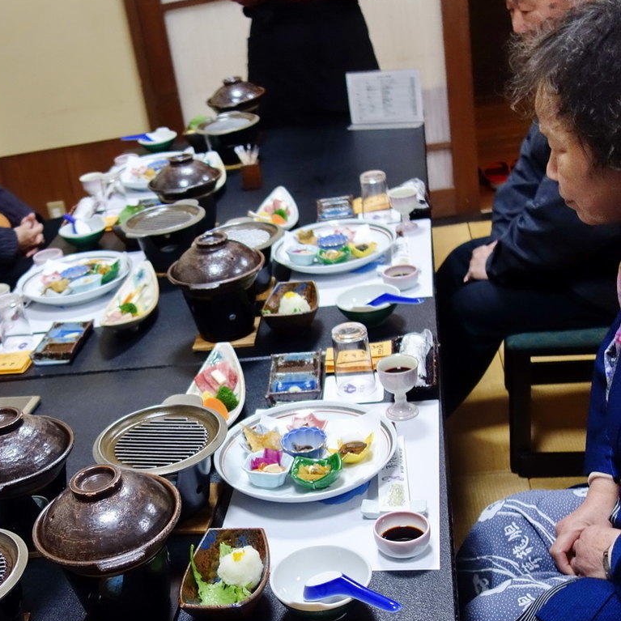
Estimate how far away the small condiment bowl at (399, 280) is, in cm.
219.3
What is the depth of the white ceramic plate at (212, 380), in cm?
194.0
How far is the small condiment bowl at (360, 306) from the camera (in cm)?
203.3
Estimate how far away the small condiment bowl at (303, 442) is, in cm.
166.2
